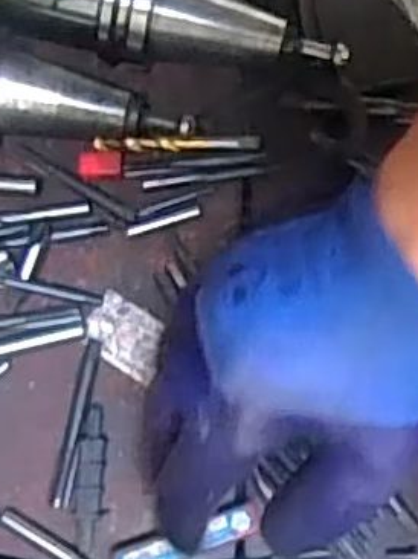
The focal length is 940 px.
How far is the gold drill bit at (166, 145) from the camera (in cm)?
49.5
